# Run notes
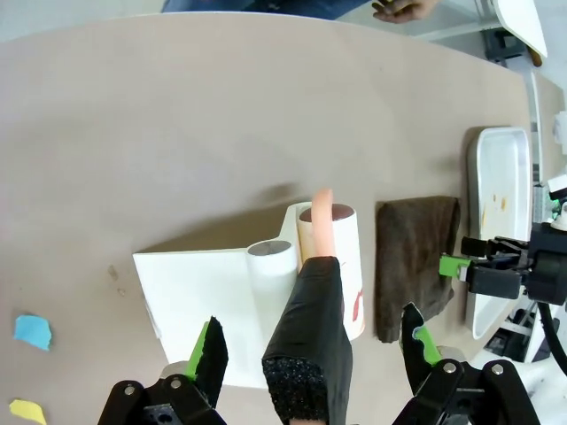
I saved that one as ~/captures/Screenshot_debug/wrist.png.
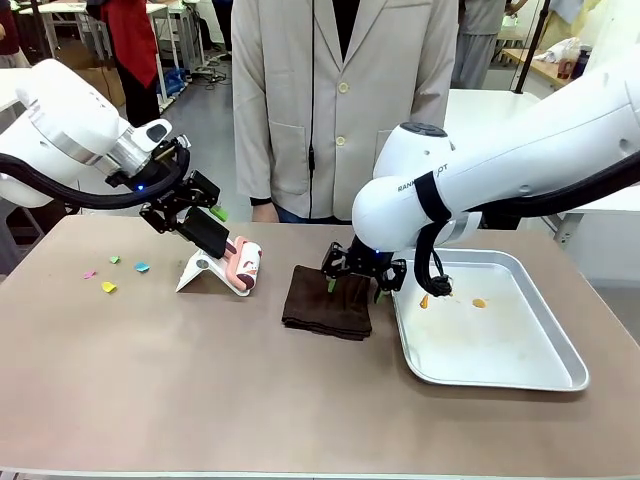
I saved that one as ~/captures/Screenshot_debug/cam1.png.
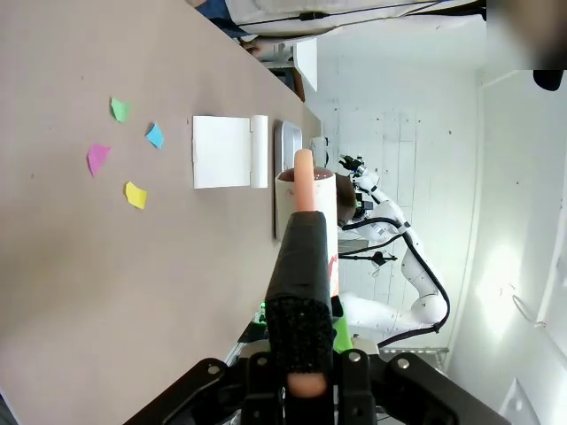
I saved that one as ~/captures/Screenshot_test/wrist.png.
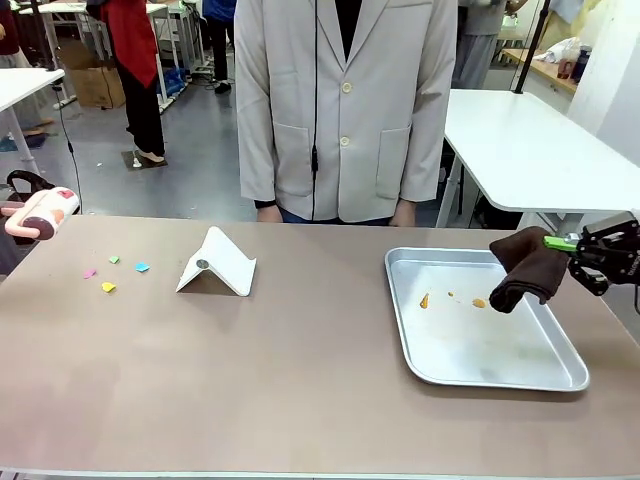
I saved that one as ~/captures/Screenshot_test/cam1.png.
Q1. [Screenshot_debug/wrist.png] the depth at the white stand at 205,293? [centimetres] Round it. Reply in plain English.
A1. The camera is 19 centimetres from the white stand at 205,293.

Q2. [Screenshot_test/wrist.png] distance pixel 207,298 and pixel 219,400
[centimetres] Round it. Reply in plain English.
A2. Best guess: 42 centimetres.

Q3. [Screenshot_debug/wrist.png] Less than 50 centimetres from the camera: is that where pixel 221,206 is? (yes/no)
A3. Yes.

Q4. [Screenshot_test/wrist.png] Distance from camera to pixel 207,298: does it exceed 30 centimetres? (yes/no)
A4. Yes.

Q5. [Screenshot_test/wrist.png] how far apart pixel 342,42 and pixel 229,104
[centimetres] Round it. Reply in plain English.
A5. Straight line: 371 centimetres.

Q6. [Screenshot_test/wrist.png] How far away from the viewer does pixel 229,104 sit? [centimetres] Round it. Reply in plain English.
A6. The camera is 54 centimetres from pixel 229,104.

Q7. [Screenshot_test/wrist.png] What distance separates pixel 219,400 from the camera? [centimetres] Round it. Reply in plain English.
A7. 9 centimetres from the camera.

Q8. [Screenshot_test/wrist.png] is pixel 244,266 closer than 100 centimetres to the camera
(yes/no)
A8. Yes.

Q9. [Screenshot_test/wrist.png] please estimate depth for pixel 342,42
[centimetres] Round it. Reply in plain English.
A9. The depth is 357 centimetres.

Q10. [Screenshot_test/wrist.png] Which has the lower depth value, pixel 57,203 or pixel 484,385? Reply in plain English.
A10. Pixel 57,203, I think.

